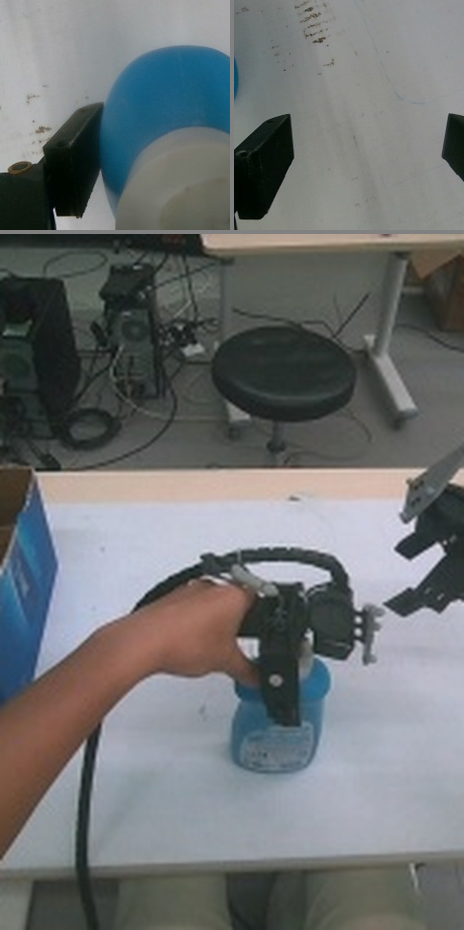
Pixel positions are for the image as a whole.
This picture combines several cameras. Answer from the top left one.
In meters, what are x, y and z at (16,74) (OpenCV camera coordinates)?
(-0.092, -0.039, 0.243)

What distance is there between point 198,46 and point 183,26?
2.3 cm

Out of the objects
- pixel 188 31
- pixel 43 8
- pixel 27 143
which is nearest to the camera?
pixel 188 31

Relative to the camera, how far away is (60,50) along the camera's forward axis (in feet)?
0.755

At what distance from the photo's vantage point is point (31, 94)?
244 mm

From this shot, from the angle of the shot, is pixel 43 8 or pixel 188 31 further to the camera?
pixel 43 8

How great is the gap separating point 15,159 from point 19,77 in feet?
0.280

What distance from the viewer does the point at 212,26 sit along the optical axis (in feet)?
0.656

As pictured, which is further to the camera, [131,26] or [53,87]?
[53,87]

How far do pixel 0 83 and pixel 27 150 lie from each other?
71mm

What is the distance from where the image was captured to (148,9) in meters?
0.208

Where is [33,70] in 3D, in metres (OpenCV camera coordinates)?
(-0.076, -0.043, 0.239)

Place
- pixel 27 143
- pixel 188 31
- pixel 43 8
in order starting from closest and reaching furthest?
1. pixel 188 31
2. pixel 43 8
3. pixel 27 143

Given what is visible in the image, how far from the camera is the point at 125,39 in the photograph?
0.217 meters

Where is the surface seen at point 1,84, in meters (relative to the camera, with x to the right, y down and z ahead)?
(-0.108, -0.030, 0.248)

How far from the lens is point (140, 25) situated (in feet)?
0.695

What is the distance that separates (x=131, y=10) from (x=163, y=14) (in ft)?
0.094

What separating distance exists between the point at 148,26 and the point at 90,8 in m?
0.054

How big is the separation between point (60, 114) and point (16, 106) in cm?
4.4

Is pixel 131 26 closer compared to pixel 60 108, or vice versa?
pixel 131 26

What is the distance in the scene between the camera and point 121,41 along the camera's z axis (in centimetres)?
21.8

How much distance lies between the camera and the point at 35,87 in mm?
242

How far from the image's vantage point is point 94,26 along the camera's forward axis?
0.220 meters
